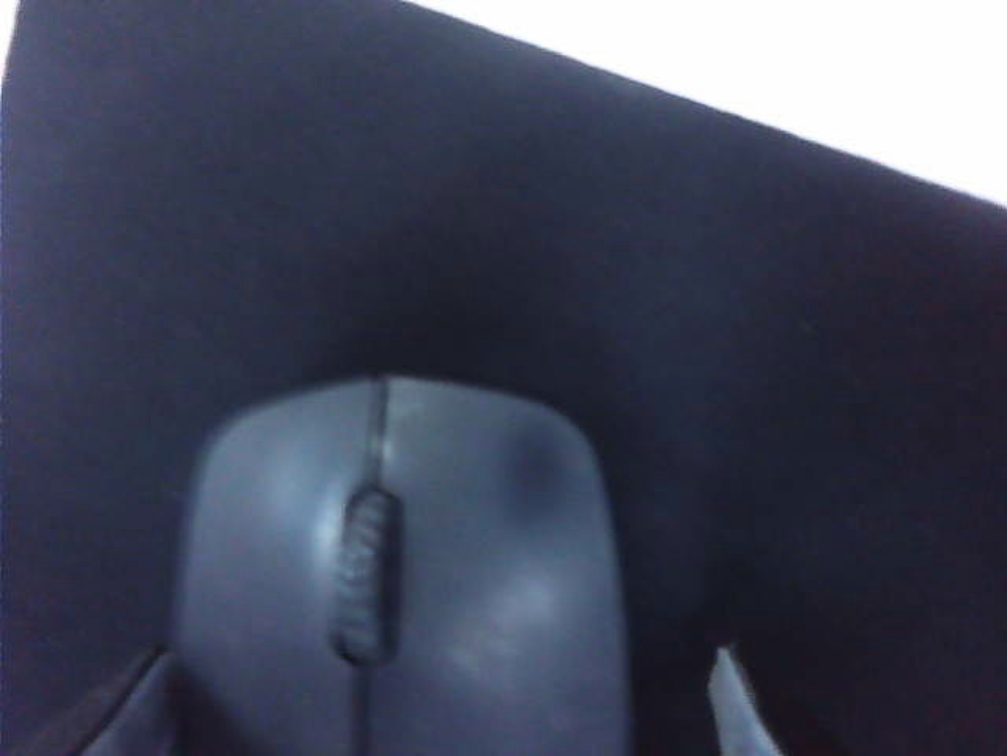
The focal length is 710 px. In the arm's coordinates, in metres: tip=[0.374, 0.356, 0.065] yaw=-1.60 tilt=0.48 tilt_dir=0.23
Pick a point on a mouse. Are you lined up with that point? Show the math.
Mouse: pixel (402, 567)
Spot straight below the gripper: (445, 654)
Gap right in the picture ≈ -0.004 m
Gap up in the picture ≈ 0.013 m
Picture right, in the arm's axes = (cos(yaw), sin(yaw)) = (cos(-1.60), sin(-1.60)) = (-0.029, -1.000)
Picture up, in the arm's axes = (-sin(yaw), cos(yaw)) = (1.000, -0.029)
Move = gap right × picture right + gap up × picture up = -0.004 × (-0.029, -1.000) + 0.013 × (1.000, -0.029) = (0.013, 0.004) m
New position = tip + move = (0.374, 0.356) + (0.013, 0.004) = (0.387, 0.360) m
Distance to move = √(0.013² + 0.004²) = 0.014 m
Lined up (within 0.02 m)? 0.014 < 0.02, so yes
